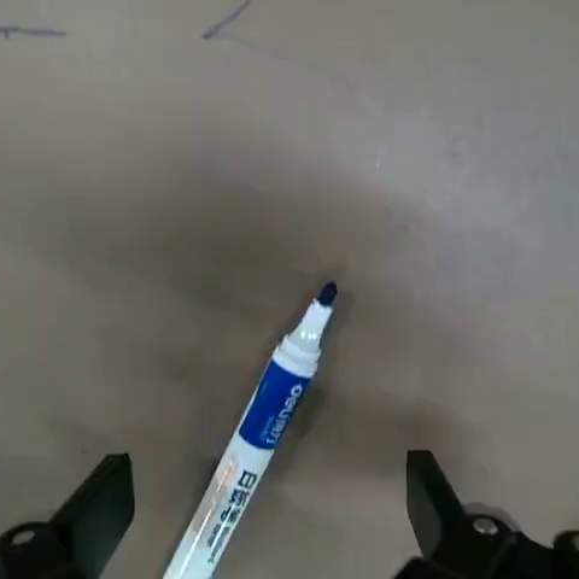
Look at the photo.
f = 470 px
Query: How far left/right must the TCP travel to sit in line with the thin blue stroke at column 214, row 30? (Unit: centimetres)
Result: It comes to 1.8cm to the left.
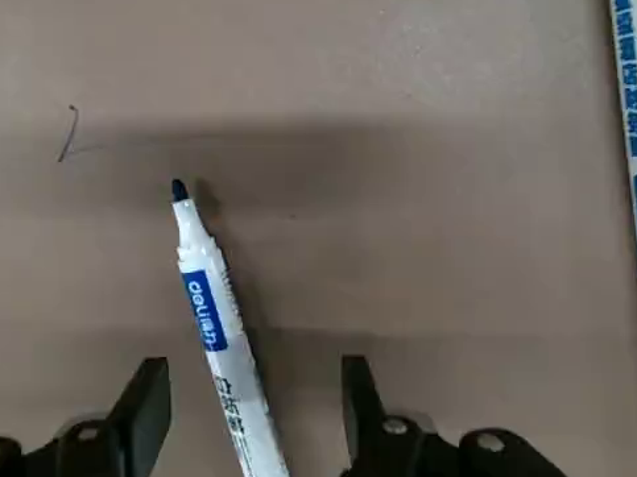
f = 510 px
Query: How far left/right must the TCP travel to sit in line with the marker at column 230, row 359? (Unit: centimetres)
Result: It comes to 1.0cm to the left.
